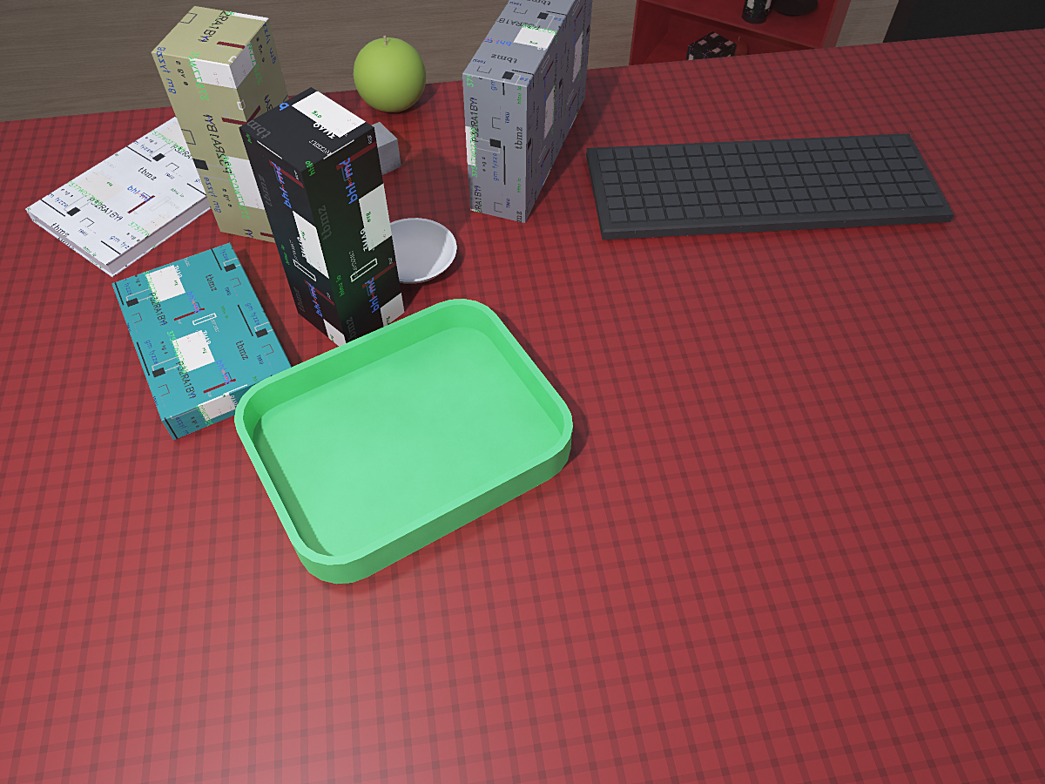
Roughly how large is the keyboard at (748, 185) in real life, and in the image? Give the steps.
Physical size ≈ 35.6 cm
Edges: (593, 193), (932, 176)
Apparent size = √((932 − 593)² + (193 − 176)²) = 339 px
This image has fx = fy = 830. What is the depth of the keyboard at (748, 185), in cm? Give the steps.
Distance from the camera = focal length × physical size / apparent size = 830 × 35.6 / 339 = 87.2 cm
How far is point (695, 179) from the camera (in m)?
0.865
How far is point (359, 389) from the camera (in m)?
0.721
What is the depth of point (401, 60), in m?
0.898
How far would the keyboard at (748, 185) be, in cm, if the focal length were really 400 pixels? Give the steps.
Distance from the camera = focal length × physical size / apparent size = 400 × 35.6 / 339 = 42.0 cm
